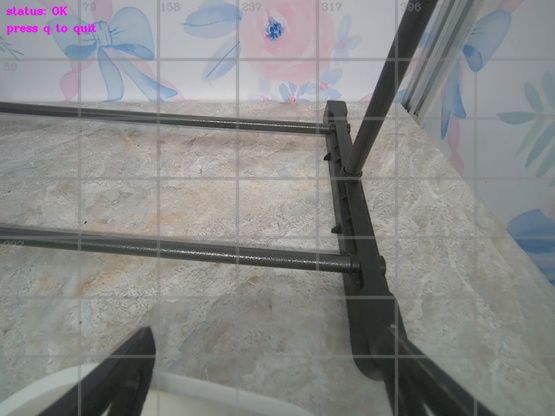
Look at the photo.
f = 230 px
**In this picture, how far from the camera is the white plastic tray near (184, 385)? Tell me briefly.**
Roughly 9.2cm.

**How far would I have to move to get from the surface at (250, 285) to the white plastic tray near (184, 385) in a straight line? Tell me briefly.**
About 9.7cm.

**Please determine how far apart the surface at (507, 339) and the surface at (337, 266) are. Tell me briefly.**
Estimated: 13.0cm.

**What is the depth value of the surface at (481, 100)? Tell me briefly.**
Estimated at 31.9cm.

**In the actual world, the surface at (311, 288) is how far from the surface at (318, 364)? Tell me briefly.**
It's about 5.0cm.

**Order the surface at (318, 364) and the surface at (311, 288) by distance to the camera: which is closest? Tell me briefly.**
The nearer one is the surface at (318, 364).

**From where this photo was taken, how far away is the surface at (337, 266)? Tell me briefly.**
It's roughly 18.2cm from the lens.

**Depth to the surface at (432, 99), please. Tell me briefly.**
39.2cm, roughly.

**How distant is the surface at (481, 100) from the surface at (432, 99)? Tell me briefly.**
Roughly 8.1cm.

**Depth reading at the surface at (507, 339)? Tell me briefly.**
It's about 17.3cm away.

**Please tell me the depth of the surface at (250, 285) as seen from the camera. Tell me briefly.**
It's about 18.7cm away.

